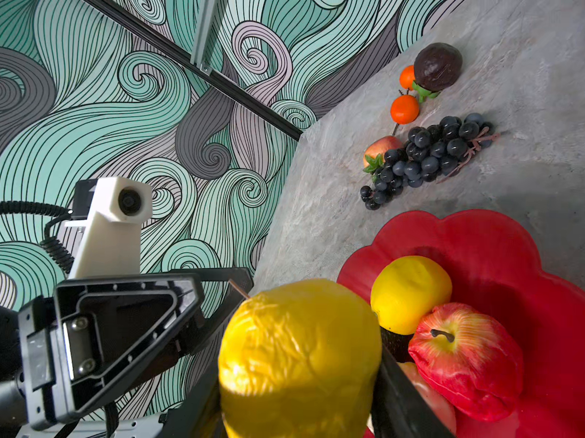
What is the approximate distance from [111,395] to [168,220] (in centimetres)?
64.8

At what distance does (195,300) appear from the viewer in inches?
5.25

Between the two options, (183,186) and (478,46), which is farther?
(183,186)

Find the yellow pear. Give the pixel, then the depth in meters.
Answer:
(297,341), 0.067 meters

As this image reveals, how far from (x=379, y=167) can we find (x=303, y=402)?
1.147ft

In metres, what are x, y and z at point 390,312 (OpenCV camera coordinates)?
(0.087, 0.078, 0.215)

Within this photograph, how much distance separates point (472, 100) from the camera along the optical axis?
0.313 m

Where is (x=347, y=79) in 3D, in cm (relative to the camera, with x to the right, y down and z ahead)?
(14.7, -34.9, 64.8)

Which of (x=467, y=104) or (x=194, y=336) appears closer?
(x=194, y=336)

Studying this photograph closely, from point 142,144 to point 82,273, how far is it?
65.6cm

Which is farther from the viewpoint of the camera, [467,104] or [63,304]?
[467,104]

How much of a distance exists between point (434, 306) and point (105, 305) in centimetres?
23.8

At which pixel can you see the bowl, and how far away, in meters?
(567, 303), 0.145 meters

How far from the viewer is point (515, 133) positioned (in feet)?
0.821

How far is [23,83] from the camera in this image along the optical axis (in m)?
0.606

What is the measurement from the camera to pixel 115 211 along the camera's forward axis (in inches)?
7.29

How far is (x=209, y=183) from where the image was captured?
780 millimetres

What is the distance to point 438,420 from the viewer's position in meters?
0.059

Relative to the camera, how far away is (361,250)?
0.314 m
